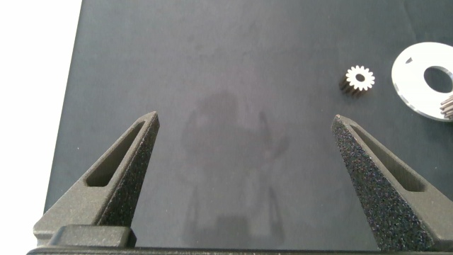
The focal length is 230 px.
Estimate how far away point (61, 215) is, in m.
0.066
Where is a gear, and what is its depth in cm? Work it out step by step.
Pixel: (357, 82)
Opposite edges: (345, 74), (370, 88)
Size in the image = √((370 − 345)² + (88 − 74)²) = 29 px
Real size ≈ 4.2 cm
Depth = focal length × real size / size in the image = 230 × 4.2 / 29 = 33.3 cm
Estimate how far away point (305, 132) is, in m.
0.349
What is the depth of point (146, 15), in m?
0.423
